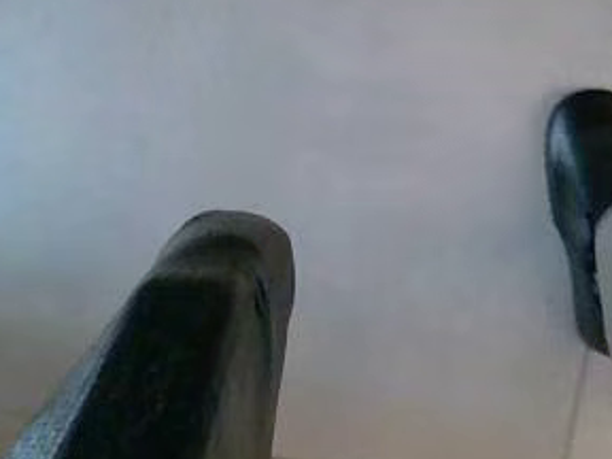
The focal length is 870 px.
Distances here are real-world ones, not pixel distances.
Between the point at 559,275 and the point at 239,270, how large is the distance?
22.90 inches

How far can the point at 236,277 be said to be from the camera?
0.079m

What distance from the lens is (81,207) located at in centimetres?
65.6

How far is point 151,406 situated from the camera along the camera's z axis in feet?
0.209

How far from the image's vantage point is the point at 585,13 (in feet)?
1.944

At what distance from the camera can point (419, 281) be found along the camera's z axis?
0.638m

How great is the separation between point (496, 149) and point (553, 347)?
0.512ft

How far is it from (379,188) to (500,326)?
138mm

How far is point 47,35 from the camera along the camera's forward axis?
64.2 centimetres

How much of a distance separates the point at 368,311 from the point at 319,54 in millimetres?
191

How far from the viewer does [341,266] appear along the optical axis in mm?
641

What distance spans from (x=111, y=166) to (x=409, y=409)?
284 millimetres

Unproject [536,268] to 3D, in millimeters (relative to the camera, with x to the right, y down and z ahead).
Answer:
(171, 29, 627)

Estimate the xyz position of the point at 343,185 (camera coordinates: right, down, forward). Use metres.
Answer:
(0.028, -0.032, 0.630)

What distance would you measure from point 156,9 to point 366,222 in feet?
0.699

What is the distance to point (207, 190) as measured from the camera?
2.104 ft

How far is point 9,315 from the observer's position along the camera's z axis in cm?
67.6

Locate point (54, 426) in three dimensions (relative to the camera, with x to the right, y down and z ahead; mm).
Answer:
(-18, 14, 65)
